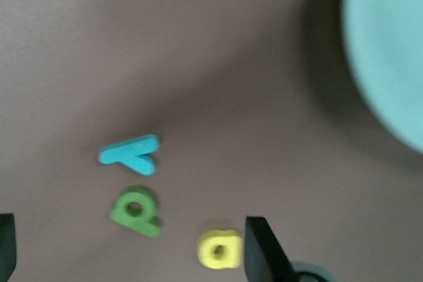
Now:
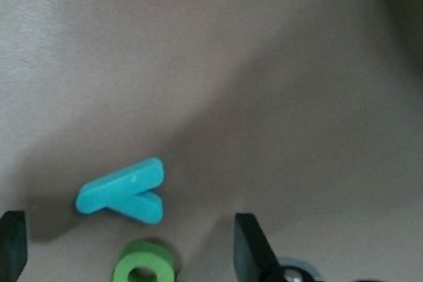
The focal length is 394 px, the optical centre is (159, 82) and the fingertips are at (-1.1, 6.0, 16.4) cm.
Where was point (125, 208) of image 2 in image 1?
[129, 163]
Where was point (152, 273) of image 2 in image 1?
[140, 207]
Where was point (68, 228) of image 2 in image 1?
[91, 171]
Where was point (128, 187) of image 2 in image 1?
[132, 151]
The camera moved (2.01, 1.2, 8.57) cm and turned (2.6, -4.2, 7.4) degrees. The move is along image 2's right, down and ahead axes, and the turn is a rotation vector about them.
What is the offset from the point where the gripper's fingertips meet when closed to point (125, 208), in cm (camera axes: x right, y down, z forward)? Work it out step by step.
Same point in image 1: (129, 163)
Lens distortion: small
With the camera's turn undone = (129, 163) rotated by (-2.6, 4.2, -7.4) degrees = (170, 183)
Disparity in x = 170 - 125 = 45 px
Pixels from centre = 170 - 159 = 11 px
Depth = (focal length * move right - pixels from centre * move ahead) / disparity = (394 * 2.01 - 11 * 8.57) / 45 = (791.94 - 94.27) / 45 = 697.67 / 45 = 15.5 cm
Right of the camera = (x - centre x) * depth / focal length = (125 - 159) * 15.5 / 394 = -1.3 cm
Down from the camera = (y - centre y) * depth / focal length = (208 - 82) * 15.5 / 394 = 5.0 cm
Offset = (right, down, depth) - fingertips = (-1.3, 5.0, 15.5) - (-1.1, 6.0, 16.4) = (-0.2, -1.0, -0.9) cm
Between the fingers? maybe
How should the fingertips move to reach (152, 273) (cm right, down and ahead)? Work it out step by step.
Same point in image 1: (140, 207)
Lens distortion: small
With the camera's turn undone = (140, 207) rotated by (-2.6, 4.2, -7.4) degrees = (186, 227)
Disparity in y = 227 - 273 = -46 px
Pixels from centre = 227 - 82 = 145 px
Depth = (focal length * move down - pixels from centre * move ahead) / disparity = (394 * 1.2 - 145 * 8.57) / (-46) = (472.8 - 1242.65) / (-46) = -769.85 / (-46) = 16.7 cm
Right of the camera = (x - centre x) * depth / focal length = (152 - 159) * 16.7 / 394 = -0.3 cm
Down from the camera = (y - centre y) * depth / focal length = (273 - 82) * 16.7 / 394 = 8.1 cm
Offset = (right, down, depth) - fingertips = (-0.3, 8.1, 16.7) - (-1.1, 6.0, 16.4) = (0.8, 2.1, 0.3) cm
Between the fingers? no
